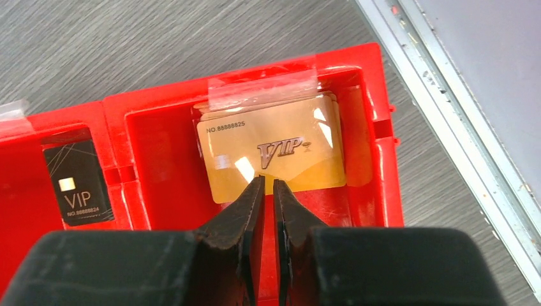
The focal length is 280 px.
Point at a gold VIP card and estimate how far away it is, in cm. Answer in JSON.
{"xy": [277, 141], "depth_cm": 16.7}
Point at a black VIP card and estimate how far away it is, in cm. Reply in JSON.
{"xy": [76, 173], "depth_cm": 19.7}
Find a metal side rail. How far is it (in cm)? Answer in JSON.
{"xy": [438, 89], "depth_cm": 20.3}
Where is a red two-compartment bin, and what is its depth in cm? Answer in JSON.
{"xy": [138, 123], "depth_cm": 12.5}
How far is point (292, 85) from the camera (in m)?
0.113
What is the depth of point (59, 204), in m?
0.200
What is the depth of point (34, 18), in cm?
20.1
